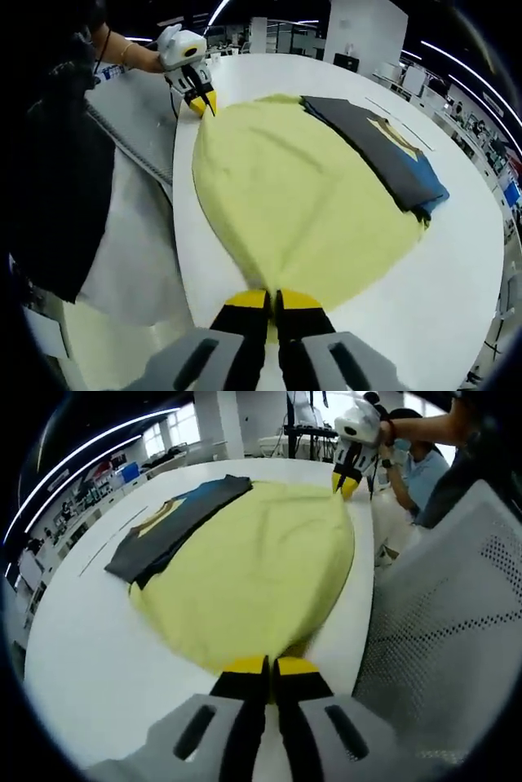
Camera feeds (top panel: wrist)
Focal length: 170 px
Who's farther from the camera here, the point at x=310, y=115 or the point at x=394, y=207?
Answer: the point at x=310, y=115
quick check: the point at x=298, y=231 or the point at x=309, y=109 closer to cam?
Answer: the point at x=298, y=231
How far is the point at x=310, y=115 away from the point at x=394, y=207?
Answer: 213 millimeters
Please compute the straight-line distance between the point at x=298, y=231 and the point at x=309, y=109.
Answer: 264 millimeters
